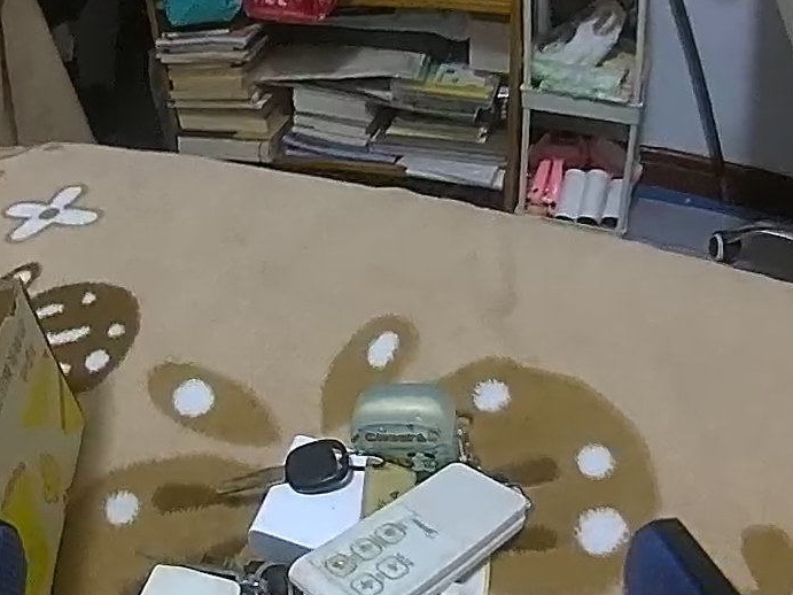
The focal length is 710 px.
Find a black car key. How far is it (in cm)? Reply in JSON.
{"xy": [318, 472], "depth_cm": 33.8}
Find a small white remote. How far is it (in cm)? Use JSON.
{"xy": [406, 550], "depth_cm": 29.5}
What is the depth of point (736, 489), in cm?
32.8
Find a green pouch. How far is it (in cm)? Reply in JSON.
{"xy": [404, 420], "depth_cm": 33.7}
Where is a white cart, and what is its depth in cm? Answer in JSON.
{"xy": [582, 74], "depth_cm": 100.9}
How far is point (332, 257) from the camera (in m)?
0.52
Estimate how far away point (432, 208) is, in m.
0.56
